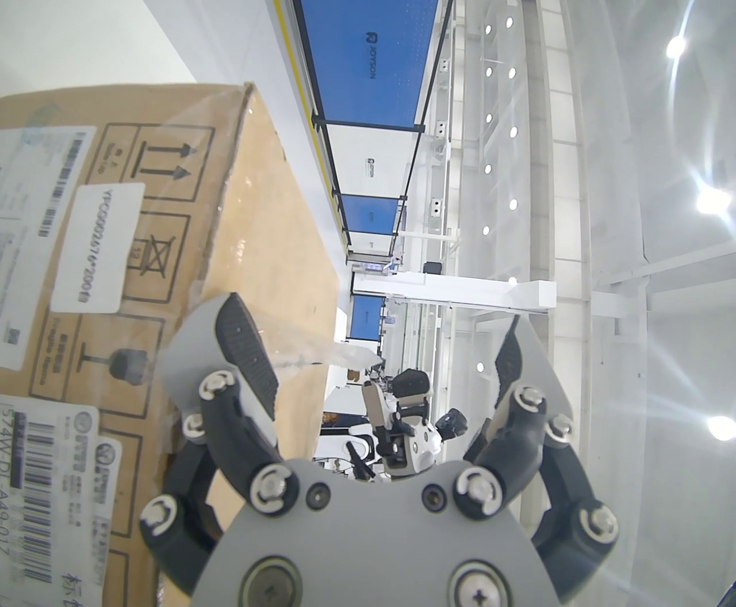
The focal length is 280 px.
Measured from the camera, the closer of the box at (173, 230) and the spot at (398, 211) is the box at (173, 230).
The estimated distance from the box at (173, 230) to the spot at (398, 211) is 4.60 metres.
When the spot at (466, 250) and the spot at (642, 312) are compared by distance to the camera, the closer is the spot at (642, 312).
Between the spot at (180, 85) and the spot at (345, 47), the one more in the foreground is the spot at (180, 85).
The spot at (625, 293) has a depth from the camera of 4.22 metres.
